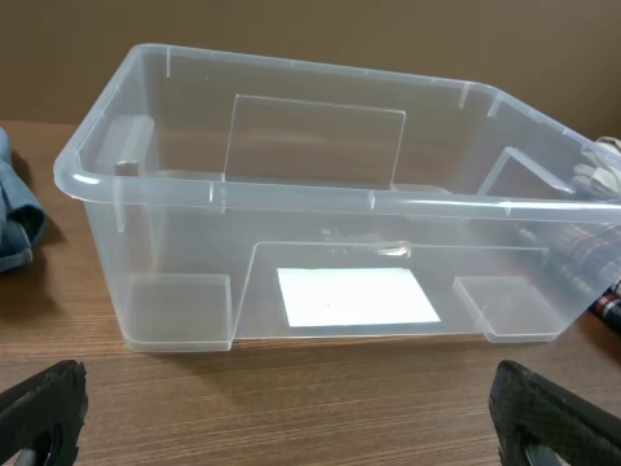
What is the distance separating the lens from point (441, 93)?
0.460m

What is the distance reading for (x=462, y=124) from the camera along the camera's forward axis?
0.482 m

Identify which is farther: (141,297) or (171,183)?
(141,297)

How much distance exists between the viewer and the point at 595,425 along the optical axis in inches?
2.64

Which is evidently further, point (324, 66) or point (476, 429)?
point (324, 66)

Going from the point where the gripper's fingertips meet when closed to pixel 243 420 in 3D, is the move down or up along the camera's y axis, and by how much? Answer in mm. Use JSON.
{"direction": "down", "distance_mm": 76}

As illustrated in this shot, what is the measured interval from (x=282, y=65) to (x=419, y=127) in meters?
0.171

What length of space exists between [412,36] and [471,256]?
1.381 ft

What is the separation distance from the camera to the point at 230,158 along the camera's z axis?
0.464 m

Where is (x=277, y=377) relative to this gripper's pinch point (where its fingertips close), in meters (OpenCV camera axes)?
(-0.017, 0.060, 0.178)

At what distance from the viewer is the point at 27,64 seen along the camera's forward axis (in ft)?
1.602

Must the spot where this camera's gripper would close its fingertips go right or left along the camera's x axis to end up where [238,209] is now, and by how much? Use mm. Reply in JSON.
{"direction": "left", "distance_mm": 28}

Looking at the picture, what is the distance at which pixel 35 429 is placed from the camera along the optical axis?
0.075m

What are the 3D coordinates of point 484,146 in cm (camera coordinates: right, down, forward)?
(19.0, -9.4, 46.6)

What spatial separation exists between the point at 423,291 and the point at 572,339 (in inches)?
6.72

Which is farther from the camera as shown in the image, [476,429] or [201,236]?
[476,429]

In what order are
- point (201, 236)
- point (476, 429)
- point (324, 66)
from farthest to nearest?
1. point (324, 66)
2. point (476, 429)
3. point (201, 236)

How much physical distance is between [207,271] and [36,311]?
0.486ft

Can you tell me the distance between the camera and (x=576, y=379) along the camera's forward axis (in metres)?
0.318

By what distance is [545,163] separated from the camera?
1.270ft

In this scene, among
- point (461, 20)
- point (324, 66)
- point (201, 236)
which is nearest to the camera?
point (201, 236)

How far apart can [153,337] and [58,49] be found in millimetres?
419

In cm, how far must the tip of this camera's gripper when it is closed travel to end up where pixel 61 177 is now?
14.9

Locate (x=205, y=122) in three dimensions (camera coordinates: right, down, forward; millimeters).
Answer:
(-110, -116, 435)

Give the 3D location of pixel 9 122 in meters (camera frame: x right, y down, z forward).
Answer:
(-0.386, -0.142, 0.518)

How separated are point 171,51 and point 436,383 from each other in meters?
0.364

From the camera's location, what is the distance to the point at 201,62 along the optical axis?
0.399m
